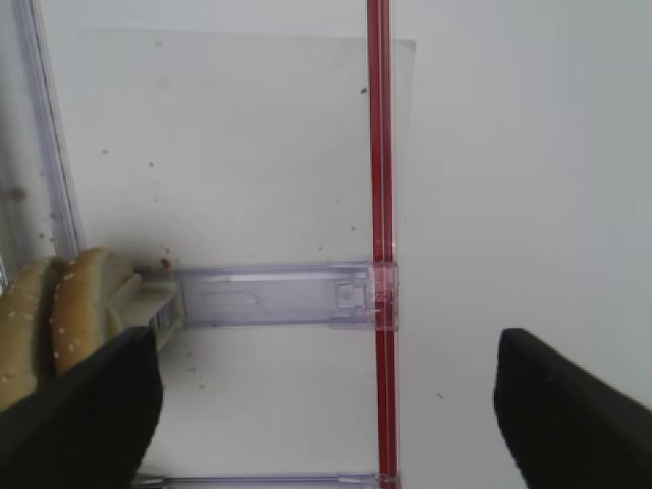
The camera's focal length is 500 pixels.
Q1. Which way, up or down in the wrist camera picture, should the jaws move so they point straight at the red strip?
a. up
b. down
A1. a

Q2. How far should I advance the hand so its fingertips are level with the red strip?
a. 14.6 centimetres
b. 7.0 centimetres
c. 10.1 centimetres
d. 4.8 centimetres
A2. a

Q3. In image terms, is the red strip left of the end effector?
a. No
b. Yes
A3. a

